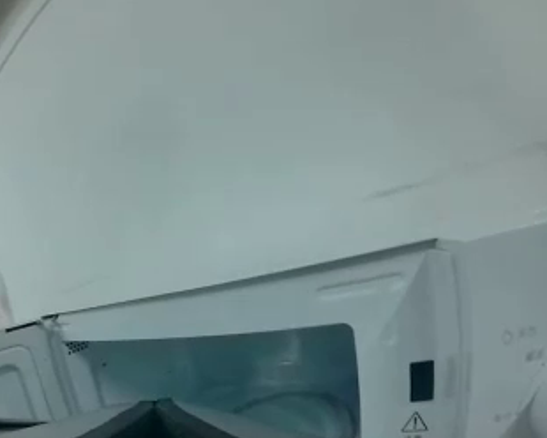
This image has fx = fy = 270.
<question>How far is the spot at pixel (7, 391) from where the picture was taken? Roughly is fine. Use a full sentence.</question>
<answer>From the lens, the spot at pixel (7, 391) is about 14 cm away.</answer>
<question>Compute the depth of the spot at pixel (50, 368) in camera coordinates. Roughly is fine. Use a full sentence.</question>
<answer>The camera is separated from the spot at pixel (50, 368) by 19 cm.</answer>
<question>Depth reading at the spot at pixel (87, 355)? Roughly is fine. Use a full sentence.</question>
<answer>The camera is separated from the spot at pixel (87, 355) by 23 cm.</answer>
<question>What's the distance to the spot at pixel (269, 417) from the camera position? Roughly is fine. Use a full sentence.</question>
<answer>The spot at pixel (269, 417) sits 30 cm from the camera.</answer>
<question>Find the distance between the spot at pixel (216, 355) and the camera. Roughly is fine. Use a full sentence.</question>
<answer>The distance between the lens and the spot at pixel (216, 355) is 38 cm.</answer>
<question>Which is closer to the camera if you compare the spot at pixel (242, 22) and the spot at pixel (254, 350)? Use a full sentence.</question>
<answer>Of the spot at pixel (242, 22) and the spot at pixel (254, 350), the one in front from the camera's view is the spot at pixel (254, 350).</answer>
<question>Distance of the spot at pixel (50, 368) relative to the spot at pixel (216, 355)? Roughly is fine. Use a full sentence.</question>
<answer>The actual distance between the spot at pixel (216, 355) and the spot at pixel (50, 368) is close to 25 cm.</answer>
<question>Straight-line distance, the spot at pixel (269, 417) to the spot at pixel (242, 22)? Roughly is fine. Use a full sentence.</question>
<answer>The distance from the spot at pixel (269, 417) to the spot at pixel (242, 22) is 62 cm.</answer>
